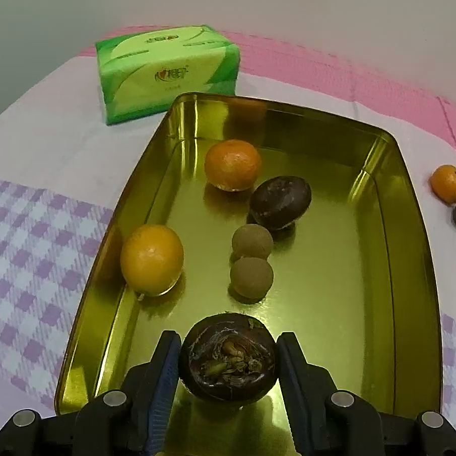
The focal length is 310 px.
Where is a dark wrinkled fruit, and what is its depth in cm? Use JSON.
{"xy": [226, 362], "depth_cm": 9.9}
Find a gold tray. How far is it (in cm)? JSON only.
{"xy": [352, 287], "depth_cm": 19.1}
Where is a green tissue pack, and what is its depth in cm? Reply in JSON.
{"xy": [145, 69], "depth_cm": 22.7}
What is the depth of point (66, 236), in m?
0.198
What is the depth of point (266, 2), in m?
0.343
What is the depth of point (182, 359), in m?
0.106
